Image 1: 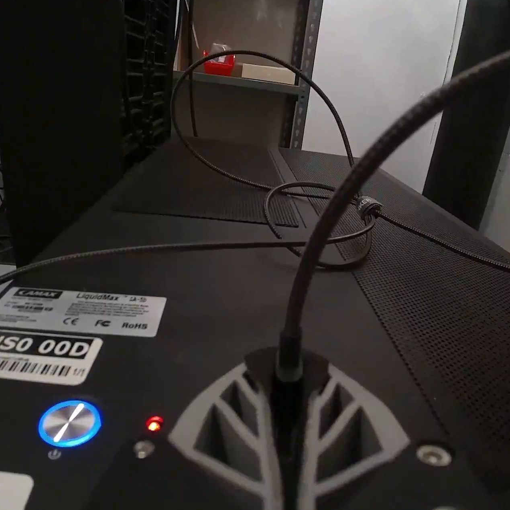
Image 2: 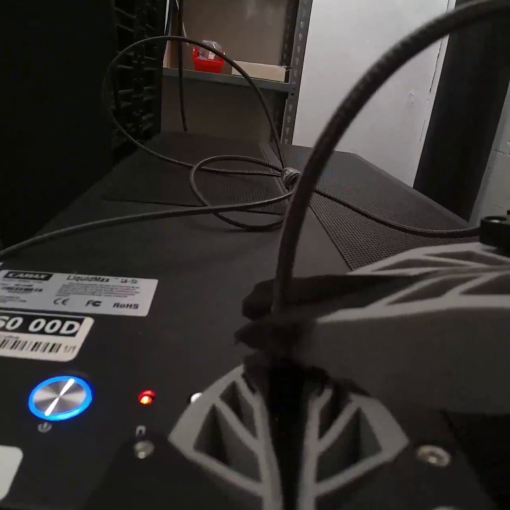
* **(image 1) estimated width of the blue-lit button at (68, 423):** 0.018m.
